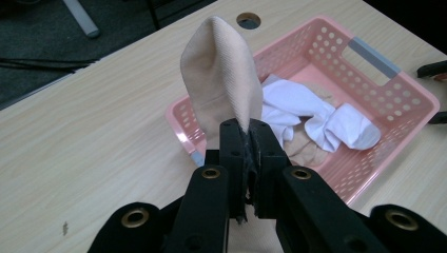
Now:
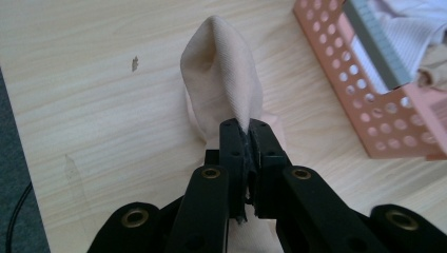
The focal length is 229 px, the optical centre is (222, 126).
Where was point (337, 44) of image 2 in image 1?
hidden
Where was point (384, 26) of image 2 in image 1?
hidden
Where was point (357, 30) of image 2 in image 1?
hidden
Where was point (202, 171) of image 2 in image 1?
on the gripper
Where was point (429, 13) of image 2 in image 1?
[275, 119]
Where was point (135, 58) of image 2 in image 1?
[65, 223]
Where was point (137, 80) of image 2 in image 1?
[68, 242]
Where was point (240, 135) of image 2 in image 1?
on the gripper
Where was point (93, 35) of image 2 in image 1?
[29, 215]
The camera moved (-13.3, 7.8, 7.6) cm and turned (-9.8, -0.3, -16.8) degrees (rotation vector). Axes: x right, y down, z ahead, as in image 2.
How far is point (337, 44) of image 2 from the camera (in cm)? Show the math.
In image 1: hidden, so can't triangulate
Estimated depth: about 22.0 cm
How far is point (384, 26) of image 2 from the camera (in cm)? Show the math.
In image 1: hidden, so can't triangulate
Estimated depth: about 25.6 cm
